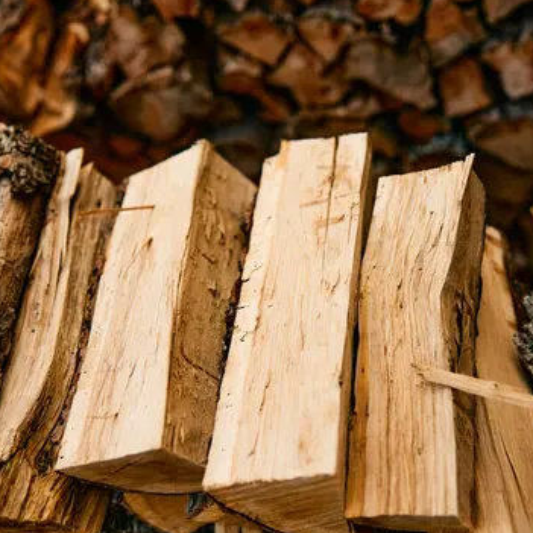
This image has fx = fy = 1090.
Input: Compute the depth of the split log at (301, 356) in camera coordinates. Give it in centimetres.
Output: 80.2 cm.
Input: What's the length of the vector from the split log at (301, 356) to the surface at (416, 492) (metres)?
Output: 0.130 m.
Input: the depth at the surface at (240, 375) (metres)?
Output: 0.809 m.
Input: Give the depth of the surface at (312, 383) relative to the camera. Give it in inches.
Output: 30.8 in.
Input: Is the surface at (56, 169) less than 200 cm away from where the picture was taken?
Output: Yes.
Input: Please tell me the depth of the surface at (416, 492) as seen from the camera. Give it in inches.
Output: 30.1 in.
